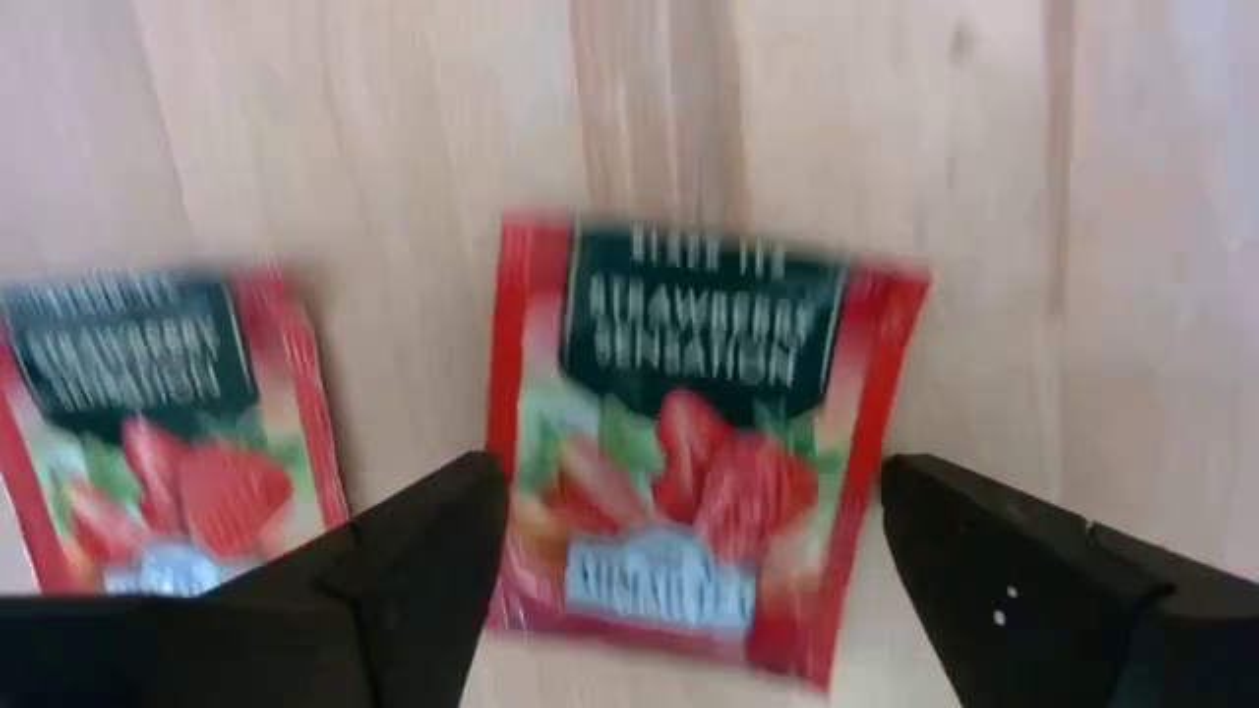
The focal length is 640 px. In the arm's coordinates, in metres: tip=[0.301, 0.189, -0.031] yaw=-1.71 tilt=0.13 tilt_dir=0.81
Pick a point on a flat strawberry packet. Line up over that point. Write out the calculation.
Flat strawberry packet: pixel (687, 443)
Where the gripper would land: (695, 460)
Error right in the image ≈ -0.001 m
Error up in the image ≈ 0.009 m
Image right, in the arm's axes = (cos(yaw), sin(yaw)) = (cos(-1.71), sin(-1.71)) = (-0.139, -0.990)
Image up, in the arm's axes = (-sin(yaw), cos(yaw)) = (0.990, -0.139)
Move = error right × image right + error up × image up = -0.001 × (-0.139, -0.990) + 0.009 × (0.990, -0.139) = (0.009, 0.000) m
Target = tip + move = (0.301, 0.189) + (0.009, 0.000) = (0.310, 0.189) m
Length of the move = √(0.009² + 0.000²) = 0.009 m
Lined up before the move (within 0.02 m)? 0.009 < 0.02, so yes
